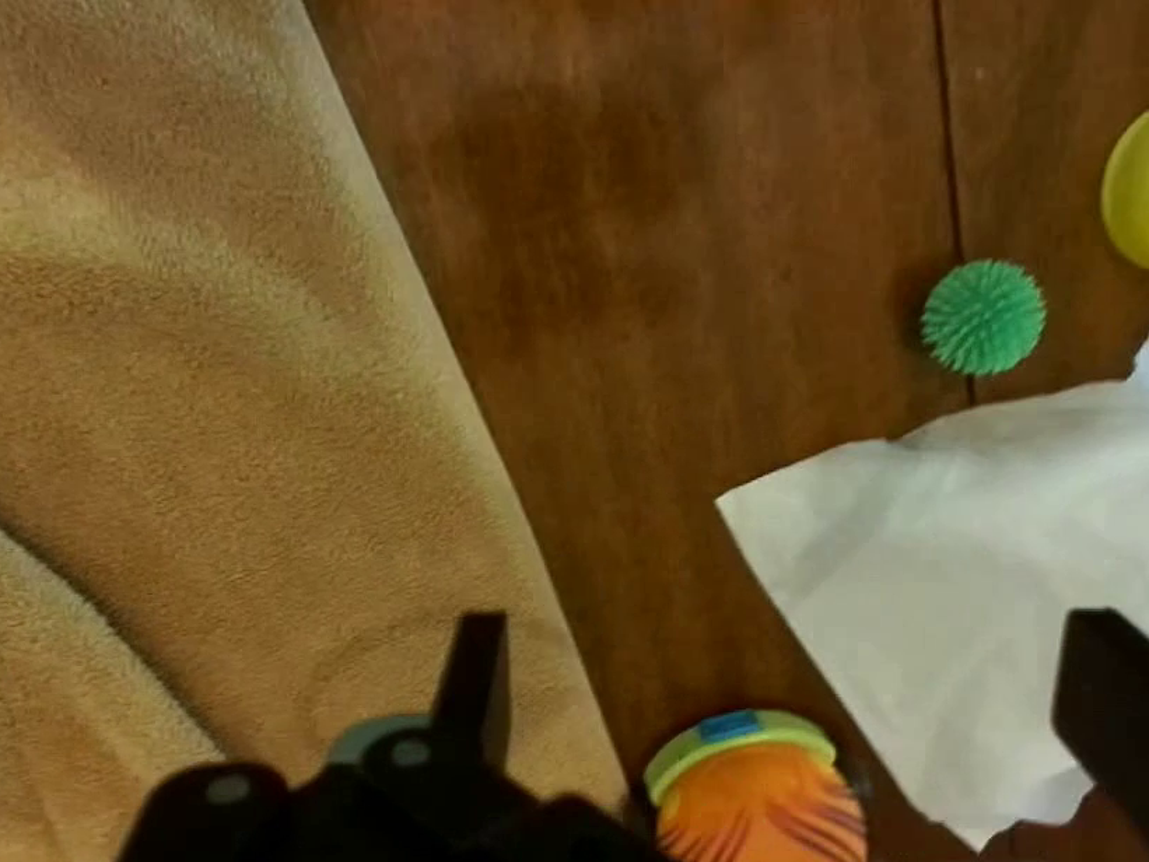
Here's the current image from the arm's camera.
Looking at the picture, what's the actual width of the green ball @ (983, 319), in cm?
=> 4.1 centimeters
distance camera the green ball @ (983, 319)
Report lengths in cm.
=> 34.3 centimeters
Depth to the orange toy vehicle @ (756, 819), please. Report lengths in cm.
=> 36.3 centimeters
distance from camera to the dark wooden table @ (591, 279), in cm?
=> 35.2 centimeters
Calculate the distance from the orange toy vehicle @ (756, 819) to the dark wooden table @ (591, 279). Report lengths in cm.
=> 19.8 centimeters
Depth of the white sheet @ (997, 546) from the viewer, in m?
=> 0.377 meters
